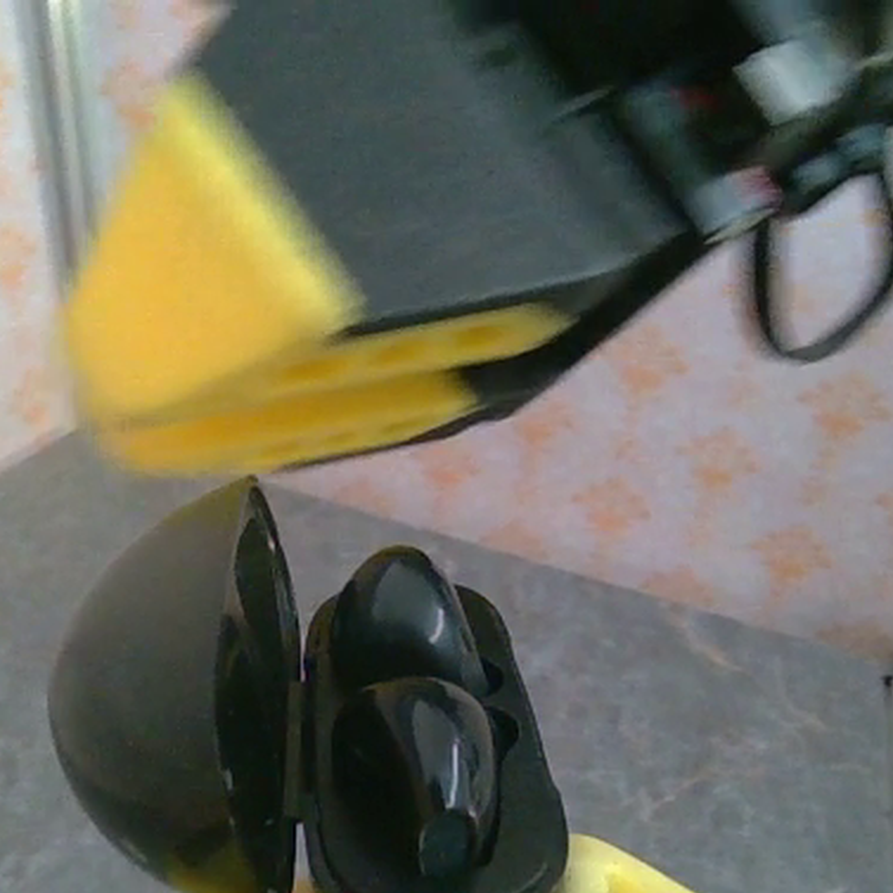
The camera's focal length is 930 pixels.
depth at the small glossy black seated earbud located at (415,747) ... 7 cm
